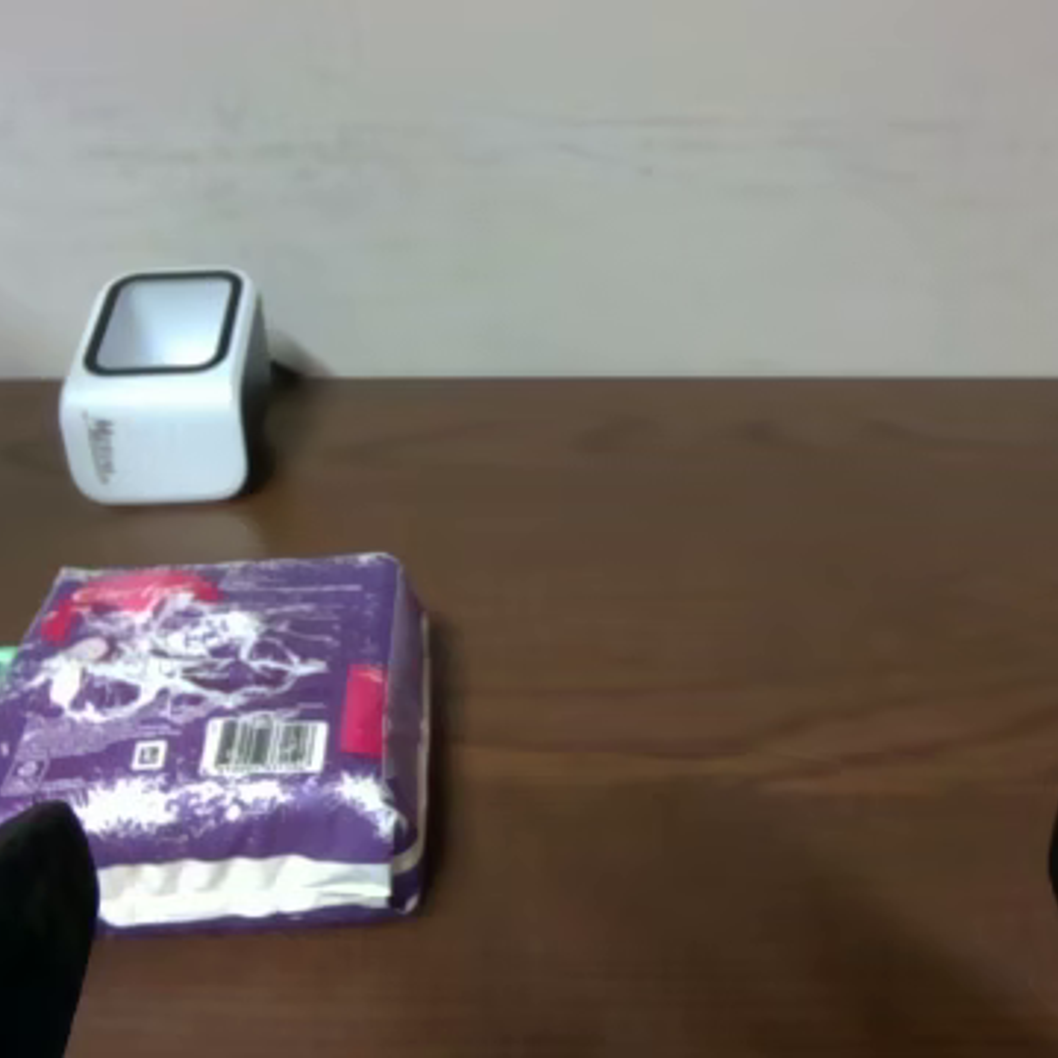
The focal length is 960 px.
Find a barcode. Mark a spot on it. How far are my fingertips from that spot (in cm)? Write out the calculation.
Where the fingertips would meet: pixel (547, 875), depth ≈ 9.5 cm
Barcode: pixel (254, 745), depth ≈ 25.5 cm
Forward = object depth - fingertip depth = 25.5 - 9.5 = 16.0 cm
Right of the fingertips ≈ -7.9 cm
Down from the fingertips ≈ 2.4 cm
Straight-line distance = sqrt(forward^2 + right^2 + down^2) = sqrt(16.0^2 + (-7.9)^2 + 2.4^2) = 18.0 cm
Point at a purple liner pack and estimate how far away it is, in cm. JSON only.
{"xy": [210, 709], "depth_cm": 26.4}
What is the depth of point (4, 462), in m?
0.525
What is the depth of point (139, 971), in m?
0.262
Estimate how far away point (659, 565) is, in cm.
42.7
